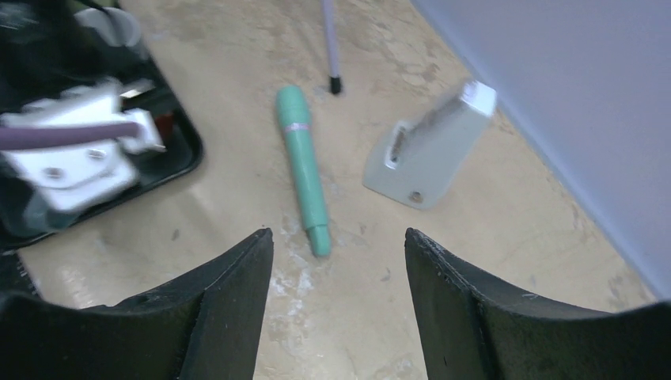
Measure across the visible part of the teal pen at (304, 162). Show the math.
Physical size ≈ 23.4 cm
Edges: (286, 86), (326, 255)
Apparent size = √((326 − 286)² + (255 − 86)²) = 174 px
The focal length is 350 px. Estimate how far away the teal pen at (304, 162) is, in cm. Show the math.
Depth = focal length × physical size ÷ apparent size = 350 × 23.4 ÷ 174 = 47.1 cm
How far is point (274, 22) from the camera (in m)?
0.560
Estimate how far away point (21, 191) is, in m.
0.387
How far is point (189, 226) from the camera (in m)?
0.421
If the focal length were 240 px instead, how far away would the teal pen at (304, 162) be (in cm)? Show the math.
Depth = focal length × physical size ÷ apparent size = 240 × 23.4 ÷ 174 = 32.3 cm
